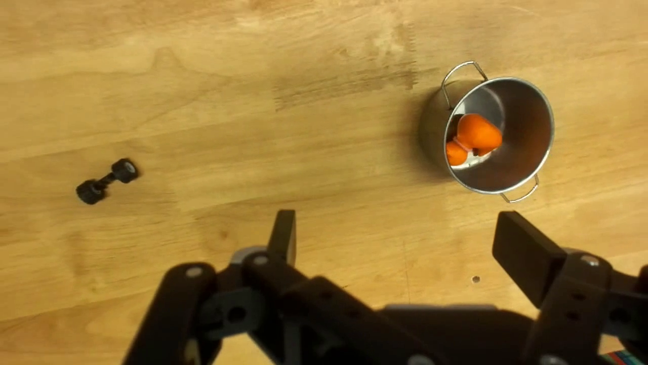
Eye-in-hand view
[request] how far the pot at [526, 139] from the spot at [462, 227]
A rough figure will do.
[reply] 11cm
[request] What's the range from the camera to the spot at [462, 227]? A rough figure will do.
[reply] 40cm
[request] how far away is the spot at [215, 229] from the camera in this shot
A rough figure will do.
[reply] 37cm
[request] Tell me the distance from the camera to the pot at [526, 139]. A rough figure will do.
[reply] 33cm
[request] What's the z-distance of the spot at [488, 126] from the camera? A rough figure will do.
[reply] 34cm
